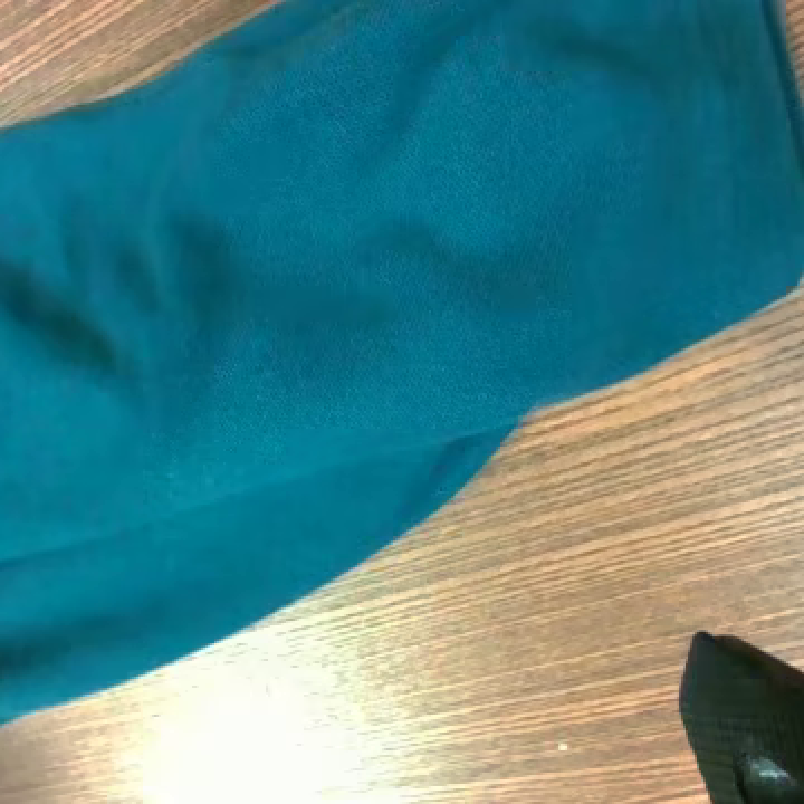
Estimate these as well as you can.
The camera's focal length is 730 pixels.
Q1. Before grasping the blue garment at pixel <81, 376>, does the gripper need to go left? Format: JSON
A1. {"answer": true}

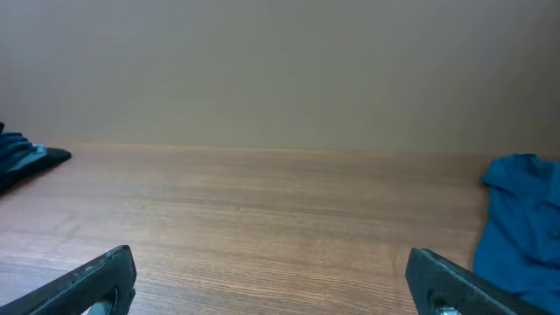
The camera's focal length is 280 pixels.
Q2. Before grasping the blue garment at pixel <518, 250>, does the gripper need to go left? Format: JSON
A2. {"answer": false}

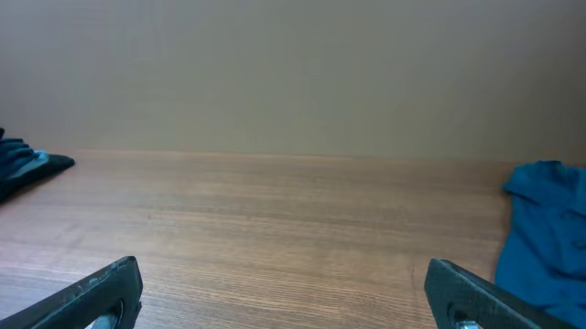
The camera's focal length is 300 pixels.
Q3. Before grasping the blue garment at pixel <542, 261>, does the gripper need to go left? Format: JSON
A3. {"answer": false}

